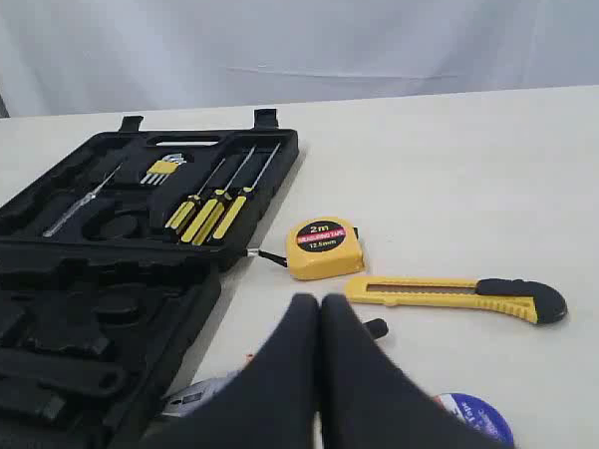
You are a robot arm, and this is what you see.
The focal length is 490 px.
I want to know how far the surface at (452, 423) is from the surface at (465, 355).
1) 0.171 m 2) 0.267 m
2)
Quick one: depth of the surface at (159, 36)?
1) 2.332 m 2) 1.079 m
2)
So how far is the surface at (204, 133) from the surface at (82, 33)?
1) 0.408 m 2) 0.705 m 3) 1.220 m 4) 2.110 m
2)
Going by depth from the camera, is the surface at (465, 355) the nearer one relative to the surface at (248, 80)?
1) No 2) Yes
2)
